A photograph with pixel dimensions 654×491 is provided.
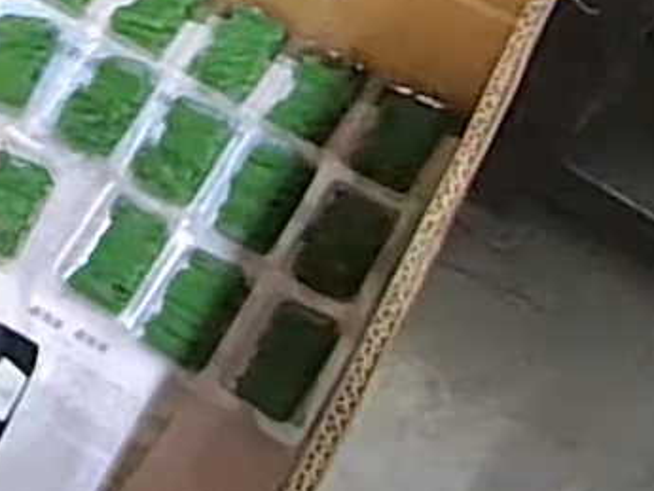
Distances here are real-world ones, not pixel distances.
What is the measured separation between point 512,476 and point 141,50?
0.63 metres

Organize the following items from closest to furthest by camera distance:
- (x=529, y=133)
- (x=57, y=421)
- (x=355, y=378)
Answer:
(x=355, y=378), (x=57, y=421), (x=529, y=133)

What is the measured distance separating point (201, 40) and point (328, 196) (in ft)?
0.46

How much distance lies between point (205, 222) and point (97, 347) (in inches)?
3.95

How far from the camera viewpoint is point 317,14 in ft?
2.35

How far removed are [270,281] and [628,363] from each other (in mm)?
607

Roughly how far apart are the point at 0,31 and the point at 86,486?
0.963ft

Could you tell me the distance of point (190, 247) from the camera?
682 millimetres

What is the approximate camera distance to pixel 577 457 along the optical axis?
1163 millimetres

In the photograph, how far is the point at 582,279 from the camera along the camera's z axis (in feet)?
3.90

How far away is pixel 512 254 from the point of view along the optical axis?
3.874 feet

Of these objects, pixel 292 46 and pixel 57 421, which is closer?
pixel 57 421

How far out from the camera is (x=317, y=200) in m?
0.70

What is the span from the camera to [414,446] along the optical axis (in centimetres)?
113.2

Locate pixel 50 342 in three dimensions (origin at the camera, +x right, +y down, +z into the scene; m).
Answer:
(-0.161, 0.056, 0.653)

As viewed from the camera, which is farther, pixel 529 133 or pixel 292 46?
pixel 529 133

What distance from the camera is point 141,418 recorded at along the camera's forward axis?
0.65 metres

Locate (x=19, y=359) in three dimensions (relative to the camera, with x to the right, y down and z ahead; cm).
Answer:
(-14.7, 5.5, 53.7)

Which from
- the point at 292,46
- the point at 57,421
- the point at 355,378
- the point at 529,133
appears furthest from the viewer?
the point at 529,133

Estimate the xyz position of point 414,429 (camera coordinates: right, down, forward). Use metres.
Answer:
(0.084, 0.180, 1.135)

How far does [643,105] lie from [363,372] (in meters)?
1.03

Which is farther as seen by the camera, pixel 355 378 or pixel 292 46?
pixel 292 46

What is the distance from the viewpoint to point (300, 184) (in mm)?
695
